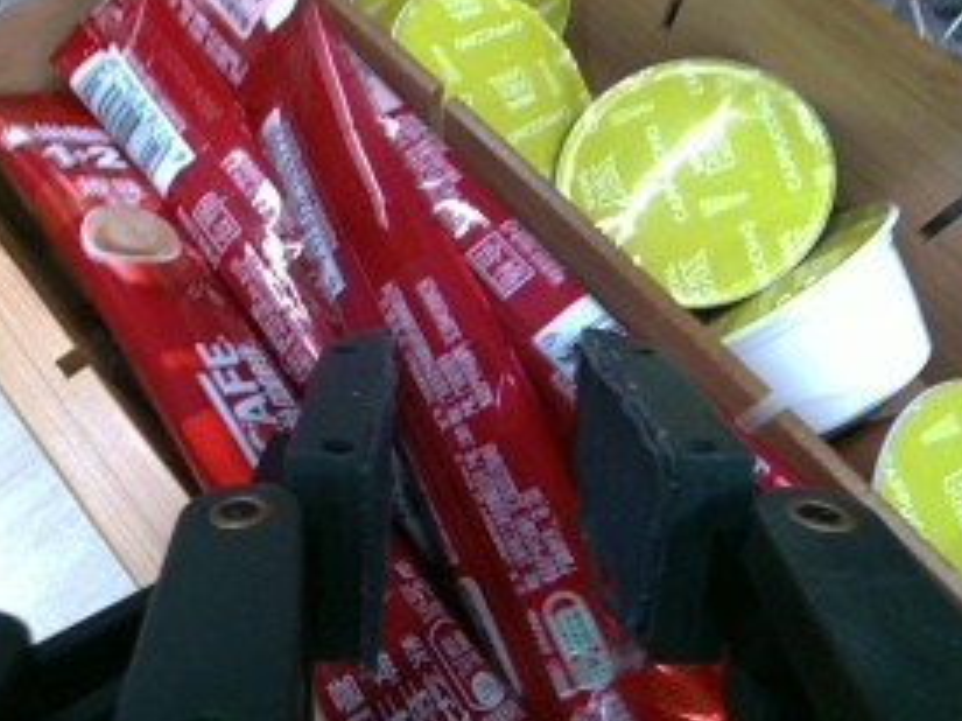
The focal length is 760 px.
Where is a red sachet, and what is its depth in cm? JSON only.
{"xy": [208, 376], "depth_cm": 11.1}
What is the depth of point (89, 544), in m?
0.17
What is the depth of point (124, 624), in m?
0.07
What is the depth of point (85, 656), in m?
0.07
